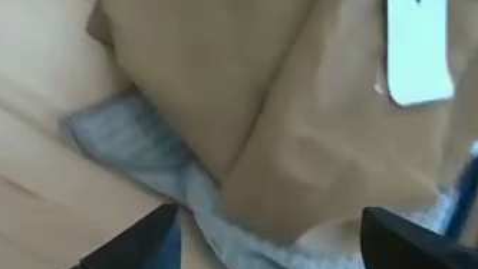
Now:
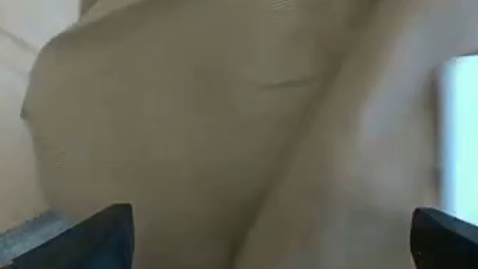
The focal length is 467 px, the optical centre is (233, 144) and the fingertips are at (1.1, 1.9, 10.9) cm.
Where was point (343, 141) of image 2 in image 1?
[327, 33]
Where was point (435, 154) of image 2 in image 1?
[380, 37]
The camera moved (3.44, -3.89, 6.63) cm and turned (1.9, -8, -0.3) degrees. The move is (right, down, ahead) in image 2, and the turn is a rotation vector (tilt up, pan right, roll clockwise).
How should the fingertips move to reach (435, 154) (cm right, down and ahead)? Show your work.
Match in image 1: (380, 37)
Lens distortion: small
Corrected for the turn = (380, 37) rotated by (-1.9, 8, 0.3) degrees = (455, 49)
Shift in y = 49 - 154 = -105 px
Pixels from centre = 49 - 144 = -95 px
Depth = (focal length × move down - pixels from centre × move ahead) / shift = (467 × (-3.89) - (-95) × 6.63) / (-105) = (-1816.63 - (-629.85)) / (-105) = -1186.78 / (-105) = 11.3 cm
Right of the camera = (x - centre x) × depth / focal length = (435 - 233) × 11.3 / 467 = 4.9 cm
Down from the camera = (y - centre y) × depth / focal length = (154 - 144) × 11.3 / 467 = 0.2 cm
Offset = (right, down, depth) - fingertips = (4.9, 0.2, 11.3) - (1.1, 1.9, 10.9) = (3.8, -1.7, 0.4) cm
Between the fingers? maybe
